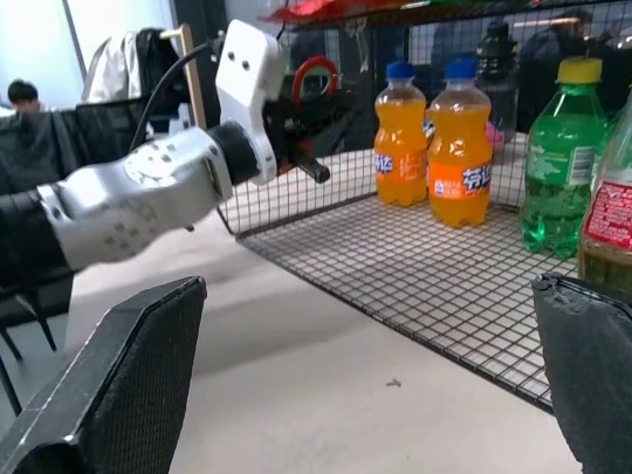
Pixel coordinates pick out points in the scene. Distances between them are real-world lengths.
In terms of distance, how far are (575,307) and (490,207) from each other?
0.440 metres

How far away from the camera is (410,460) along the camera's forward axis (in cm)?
20.9

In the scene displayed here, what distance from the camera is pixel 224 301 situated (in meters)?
0.355

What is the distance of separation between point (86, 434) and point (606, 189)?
0.255m

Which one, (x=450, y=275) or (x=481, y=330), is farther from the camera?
(x=450, y=275)

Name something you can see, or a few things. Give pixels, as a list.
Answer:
- person (25,89)

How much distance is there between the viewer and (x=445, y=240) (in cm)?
43.3

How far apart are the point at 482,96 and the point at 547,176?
0.358 feet

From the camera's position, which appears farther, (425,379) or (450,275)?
(450,275)

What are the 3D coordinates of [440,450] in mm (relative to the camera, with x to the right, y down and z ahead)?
(59, 100, 212)

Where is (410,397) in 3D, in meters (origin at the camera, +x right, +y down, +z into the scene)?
(0.051, 0.086, 0.246)

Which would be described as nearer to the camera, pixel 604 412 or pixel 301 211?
pixel 604 412

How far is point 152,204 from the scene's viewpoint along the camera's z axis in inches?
12.35

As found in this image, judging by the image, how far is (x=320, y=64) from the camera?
1.222 feet

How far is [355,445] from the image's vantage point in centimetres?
22.0

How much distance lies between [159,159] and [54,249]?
0.091m

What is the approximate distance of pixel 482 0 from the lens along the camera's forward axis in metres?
0.271

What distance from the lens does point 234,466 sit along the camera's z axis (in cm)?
21.5
